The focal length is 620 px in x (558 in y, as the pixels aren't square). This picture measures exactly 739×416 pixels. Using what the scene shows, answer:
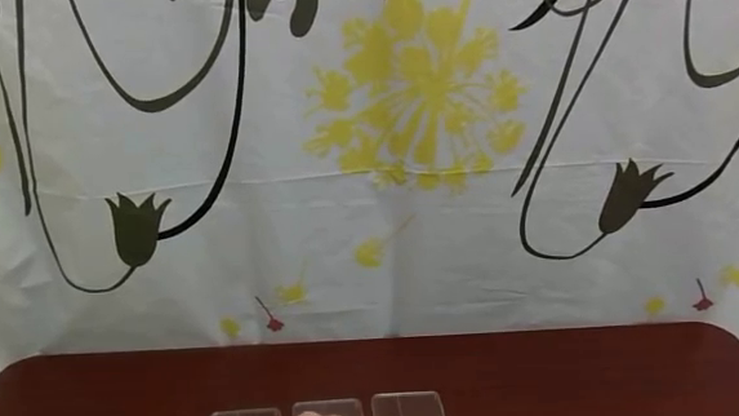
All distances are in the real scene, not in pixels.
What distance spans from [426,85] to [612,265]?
385 millimetres

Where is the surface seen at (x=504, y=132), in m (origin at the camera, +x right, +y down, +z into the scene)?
(0.150, -0.092, 0.703)

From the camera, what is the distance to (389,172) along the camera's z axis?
726mm

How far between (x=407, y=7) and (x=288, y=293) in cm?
40.5

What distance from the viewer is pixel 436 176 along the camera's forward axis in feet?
2.37

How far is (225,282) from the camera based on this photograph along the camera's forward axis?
2.537 feet

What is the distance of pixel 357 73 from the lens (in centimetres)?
66.3

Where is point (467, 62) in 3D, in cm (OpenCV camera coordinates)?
(10.1, -16.7, 65.6)

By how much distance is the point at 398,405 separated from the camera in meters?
0.73

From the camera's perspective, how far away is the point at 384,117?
2.264 feet

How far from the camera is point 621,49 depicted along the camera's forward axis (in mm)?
676

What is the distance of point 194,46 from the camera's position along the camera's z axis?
1.995ft

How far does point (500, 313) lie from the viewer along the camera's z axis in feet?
2.81

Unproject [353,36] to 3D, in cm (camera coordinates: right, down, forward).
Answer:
(-1.7, -19.5, 64.6)
